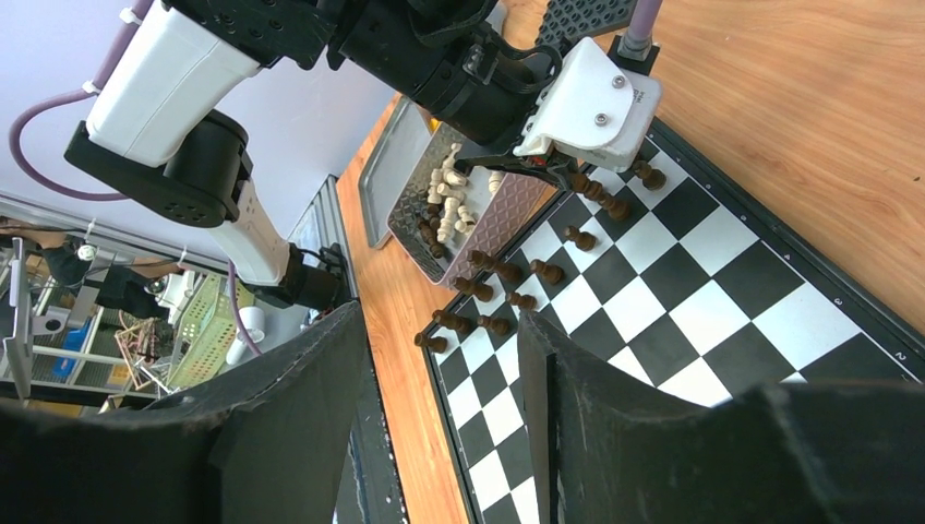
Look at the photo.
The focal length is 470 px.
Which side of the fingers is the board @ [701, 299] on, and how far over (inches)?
My estimate is 6.4 in to the right.

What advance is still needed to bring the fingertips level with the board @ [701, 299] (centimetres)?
9.0 cm forward.

